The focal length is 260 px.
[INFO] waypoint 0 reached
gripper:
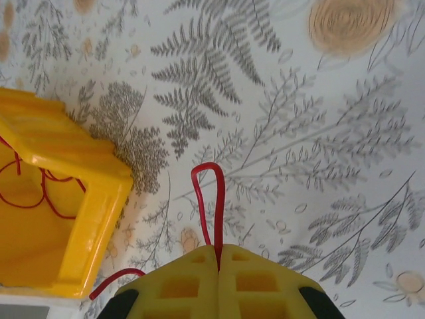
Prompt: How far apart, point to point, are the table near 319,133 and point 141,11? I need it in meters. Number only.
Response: 0.171

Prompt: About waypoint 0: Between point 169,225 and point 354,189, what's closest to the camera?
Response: point 354,189

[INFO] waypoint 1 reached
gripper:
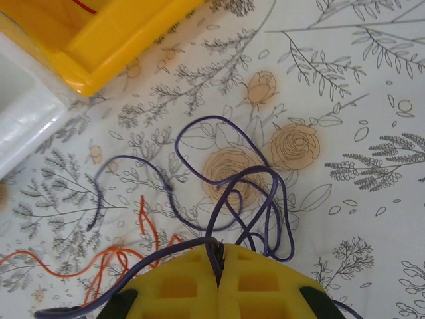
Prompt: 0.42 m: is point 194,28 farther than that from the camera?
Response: no

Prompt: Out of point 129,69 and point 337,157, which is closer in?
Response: point 337,157

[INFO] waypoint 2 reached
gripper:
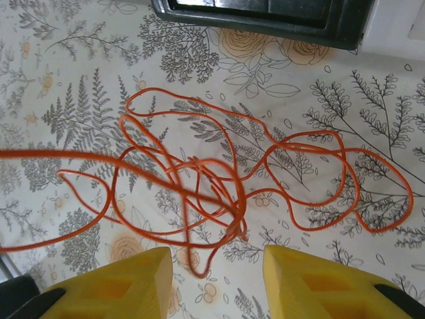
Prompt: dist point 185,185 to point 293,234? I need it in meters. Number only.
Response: 0.080

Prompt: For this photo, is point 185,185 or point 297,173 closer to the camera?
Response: point 297,173

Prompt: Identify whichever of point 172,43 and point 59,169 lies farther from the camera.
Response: point 59,169

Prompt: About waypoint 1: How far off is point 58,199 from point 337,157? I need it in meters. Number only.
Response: 0.207

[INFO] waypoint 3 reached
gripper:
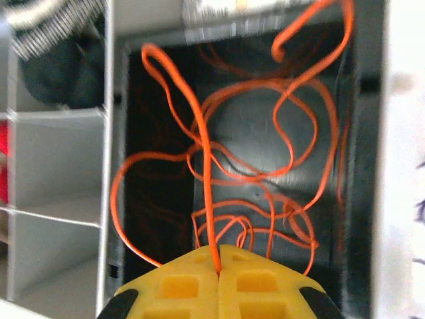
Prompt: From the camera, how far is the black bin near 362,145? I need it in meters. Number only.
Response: 0.091

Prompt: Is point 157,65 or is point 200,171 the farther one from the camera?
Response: point 200,171

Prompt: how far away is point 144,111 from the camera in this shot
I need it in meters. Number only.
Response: 0.142

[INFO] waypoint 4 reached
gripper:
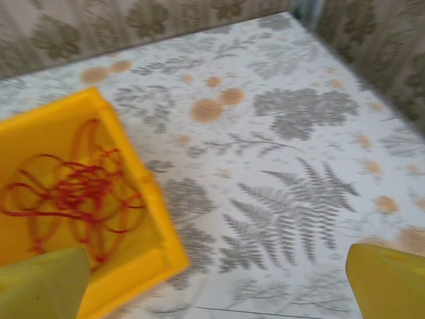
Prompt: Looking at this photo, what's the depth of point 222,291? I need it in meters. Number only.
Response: 0.215

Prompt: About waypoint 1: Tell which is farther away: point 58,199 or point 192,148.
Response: point 58,199

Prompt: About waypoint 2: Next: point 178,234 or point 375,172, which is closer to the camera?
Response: point 375,172

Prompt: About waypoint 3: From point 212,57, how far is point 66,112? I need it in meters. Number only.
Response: 0.088

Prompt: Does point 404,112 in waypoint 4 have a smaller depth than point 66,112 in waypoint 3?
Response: no

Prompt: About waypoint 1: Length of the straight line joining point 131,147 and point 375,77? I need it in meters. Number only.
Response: 0.155

